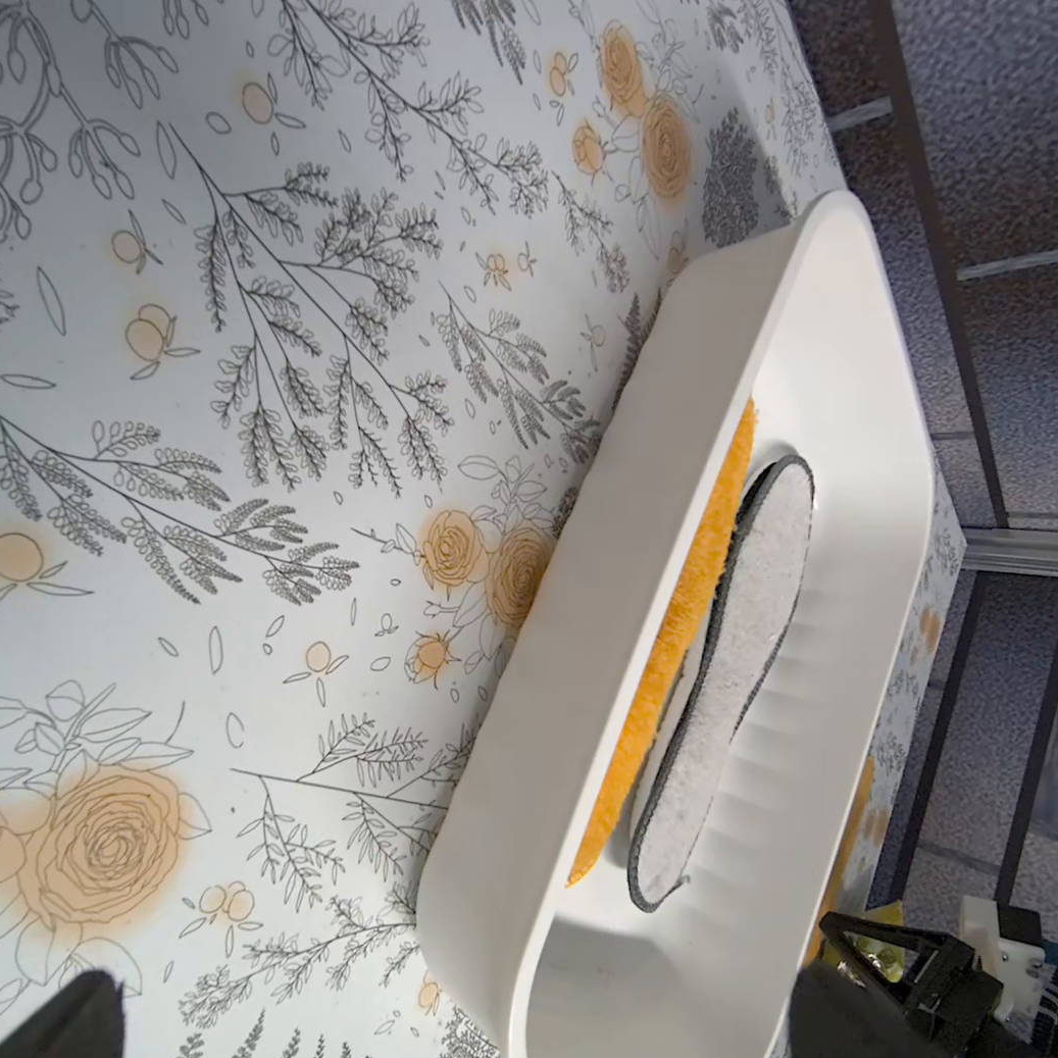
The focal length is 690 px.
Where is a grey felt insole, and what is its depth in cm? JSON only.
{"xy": [759, 584], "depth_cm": 38.5}
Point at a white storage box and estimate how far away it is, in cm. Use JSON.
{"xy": [631, 1009], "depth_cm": 34.9}
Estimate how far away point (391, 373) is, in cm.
22.7
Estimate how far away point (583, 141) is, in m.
0.270
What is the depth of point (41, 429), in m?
0.163
